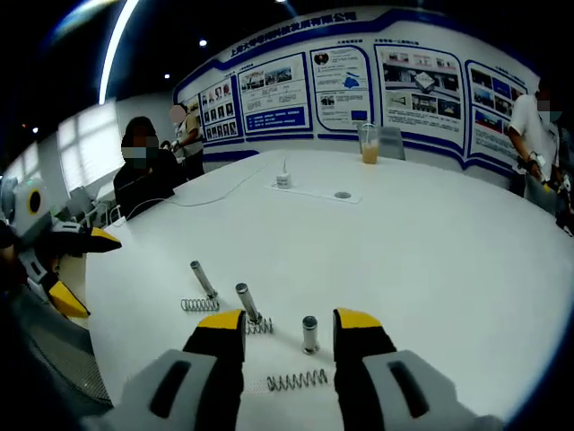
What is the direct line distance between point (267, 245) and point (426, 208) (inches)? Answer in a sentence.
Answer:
Going straight from point (267, 245) to point (426, 208) covers 14.8 inches.
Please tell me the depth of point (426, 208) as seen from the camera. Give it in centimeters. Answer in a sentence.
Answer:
The z-distance from the camera to point (426, 208) is 36.7 centimeters.
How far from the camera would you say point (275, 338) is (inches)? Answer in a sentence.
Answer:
In camera coordinates, point (275, 338) has a depth of 6.7 inches.
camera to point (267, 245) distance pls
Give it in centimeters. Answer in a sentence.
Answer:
Looking through the camera, point (267, 245) is about 31.2 centimeters away.
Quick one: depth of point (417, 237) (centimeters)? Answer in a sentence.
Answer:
The depth of point (417, 237) is 28.3 centimeters.
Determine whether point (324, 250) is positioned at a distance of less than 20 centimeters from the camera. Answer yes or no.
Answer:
no
